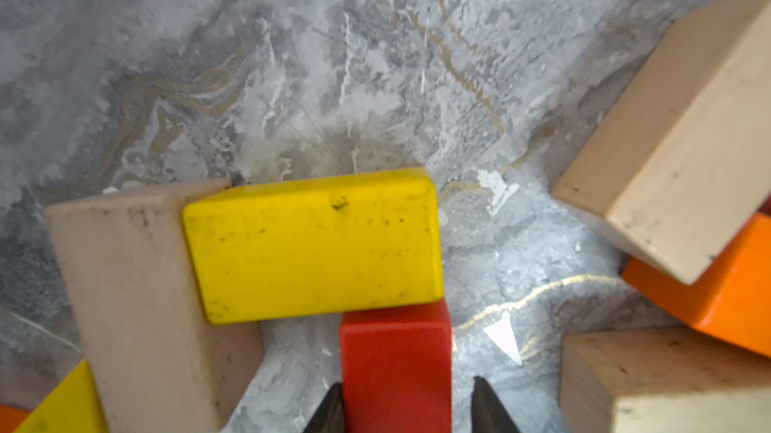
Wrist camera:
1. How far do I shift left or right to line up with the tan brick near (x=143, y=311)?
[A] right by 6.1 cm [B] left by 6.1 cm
B
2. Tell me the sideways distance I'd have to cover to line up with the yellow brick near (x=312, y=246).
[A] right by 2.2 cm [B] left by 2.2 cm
B
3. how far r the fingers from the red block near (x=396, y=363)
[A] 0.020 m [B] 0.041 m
A
